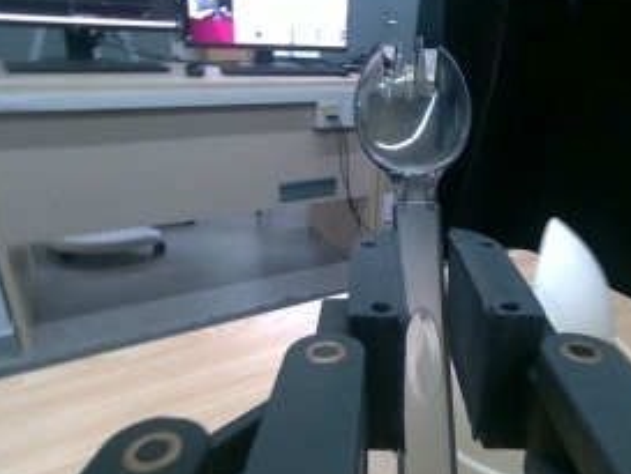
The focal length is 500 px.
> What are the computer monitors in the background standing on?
On a desk
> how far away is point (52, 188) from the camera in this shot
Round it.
1.4 metres.
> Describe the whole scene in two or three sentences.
A black gripper holds a see-through, greyish spork upright above a light wooden surface, with a white object to the right. Behind it is a desk with computer monitors on top and a grey floor below. A dark, nearly black area fills the right side of the background.
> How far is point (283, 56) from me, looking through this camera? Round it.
1.9 metres.
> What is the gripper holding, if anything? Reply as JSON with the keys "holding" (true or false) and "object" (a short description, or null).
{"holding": true, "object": "clear greyish plastic spork"}
